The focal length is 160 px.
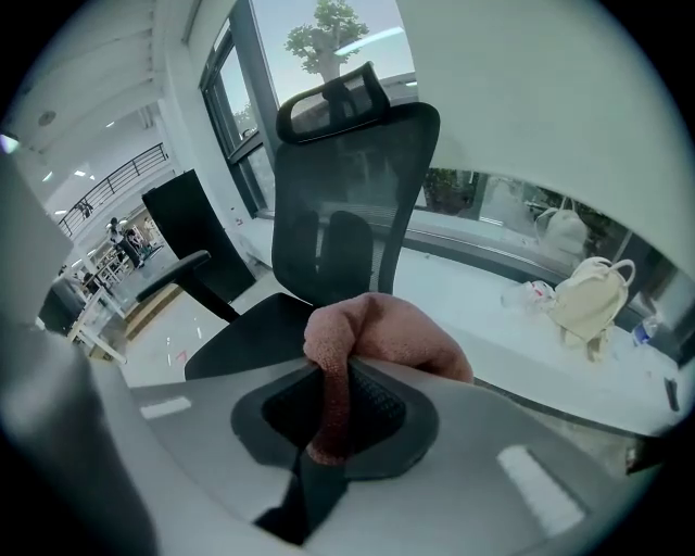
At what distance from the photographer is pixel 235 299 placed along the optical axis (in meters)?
1.315

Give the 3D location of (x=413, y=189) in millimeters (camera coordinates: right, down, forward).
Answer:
(146, -178, 309)

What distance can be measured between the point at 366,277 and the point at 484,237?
614mm

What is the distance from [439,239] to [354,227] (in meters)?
0.433

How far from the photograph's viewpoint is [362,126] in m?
0.316

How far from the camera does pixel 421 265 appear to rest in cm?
60.3

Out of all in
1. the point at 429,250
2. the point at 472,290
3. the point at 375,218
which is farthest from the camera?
the point at 429,250

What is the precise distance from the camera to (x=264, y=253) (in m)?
1.270

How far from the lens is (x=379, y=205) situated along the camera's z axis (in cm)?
35.8

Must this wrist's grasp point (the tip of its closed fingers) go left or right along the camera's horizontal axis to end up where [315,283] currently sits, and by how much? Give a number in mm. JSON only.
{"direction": "left", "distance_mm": 81}

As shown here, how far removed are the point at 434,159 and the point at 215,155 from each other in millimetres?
1904

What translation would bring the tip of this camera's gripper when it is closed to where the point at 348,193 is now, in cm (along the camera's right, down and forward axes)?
(1.8, -25.9, 29.1)

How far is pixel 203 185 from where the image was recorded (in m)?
1.186

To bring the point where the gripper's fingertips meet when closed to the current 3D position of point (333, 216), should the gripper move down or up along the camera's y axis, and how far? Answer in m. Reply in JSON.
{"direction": "up", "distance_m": 0.208}

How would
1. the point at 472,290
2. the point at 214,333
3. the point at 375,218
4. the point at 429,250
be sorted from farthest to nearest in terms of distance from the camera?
the point at 214,333, the point at 429,250, the point at 472,290, the point at 375,218

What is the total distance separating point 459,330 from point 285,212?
0.692 meters

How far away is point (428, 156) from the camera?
27.2 cm

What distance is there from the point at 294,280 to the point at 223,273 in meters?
1.023

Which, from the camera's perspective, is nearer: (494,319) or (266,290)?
(494,319)

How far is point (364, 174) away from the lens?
0.360 meters

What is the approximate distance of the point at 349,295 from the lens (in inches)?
17.24

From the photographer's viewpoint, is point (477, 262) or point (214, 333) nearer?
point (477, 262)

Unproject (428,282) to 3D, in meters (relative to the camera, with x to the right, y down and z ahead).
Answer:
(0.302, 0.033, 0.546)

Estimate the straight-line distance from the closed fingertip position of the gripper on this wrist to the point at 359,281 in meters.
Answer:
0.311

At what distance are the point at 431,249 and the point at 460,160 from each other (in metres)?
0.361

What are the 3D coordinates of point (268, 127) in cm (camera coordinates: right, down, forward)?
(-43.1, -84.1, 70.6)

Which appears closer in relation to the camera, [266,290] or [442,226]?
[442,226]
